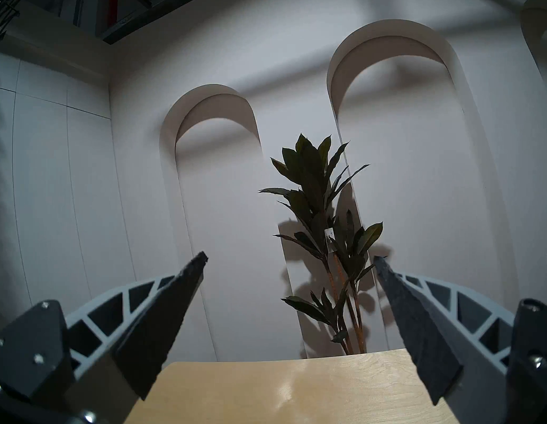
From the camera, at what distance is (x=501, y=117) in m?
1.159

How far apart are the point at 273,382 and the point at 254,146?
152.1 centimetres

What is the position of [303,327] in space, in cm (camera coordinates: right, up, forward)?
(18.2, -72.4, 159.1)

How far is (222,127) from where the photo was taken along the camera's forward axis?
192.3cm

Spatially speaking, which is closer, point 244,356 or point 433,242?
point 433,242

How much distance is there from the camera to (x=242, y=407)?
21.07 inches

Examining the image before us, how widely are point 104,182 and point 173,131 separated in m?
0.644

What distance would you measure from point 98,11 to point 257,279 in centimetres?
355.3

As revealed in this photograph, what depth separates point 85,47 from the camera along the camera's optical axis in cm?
176.6

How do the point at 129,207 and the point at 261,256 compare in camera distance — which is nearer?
the point at 261,256

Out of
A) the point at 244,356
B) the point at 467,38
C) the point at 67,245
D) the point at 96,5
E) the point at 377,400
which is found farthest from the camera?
the point at 96,5

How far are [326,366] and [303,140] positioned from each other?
3.035ft

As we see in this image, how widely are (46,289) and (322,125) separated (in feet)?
6.137

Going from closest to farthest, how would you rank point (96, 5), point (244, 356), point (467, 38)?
point (467, 38) → point (244, 356) → point (96, 5)

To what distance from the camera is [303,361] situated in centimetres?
66.7

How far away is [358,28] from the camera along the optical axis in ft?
4.608

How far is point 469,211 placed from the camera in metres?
1.398

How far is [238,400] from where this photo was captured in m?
0.562

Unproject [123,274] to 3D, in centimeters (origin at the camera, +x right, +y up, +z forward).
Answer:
(-110.7, -46.1, 186.9)

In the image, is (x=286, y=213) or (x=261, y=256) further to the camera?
(x=261, y=256)

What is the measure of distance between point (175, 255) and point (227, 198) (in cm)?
54.7

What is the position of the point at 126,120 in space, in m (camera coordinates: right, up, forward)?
(-1.187, 0.728, 1.981)

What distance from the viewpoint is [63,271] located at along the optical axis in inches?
56.81
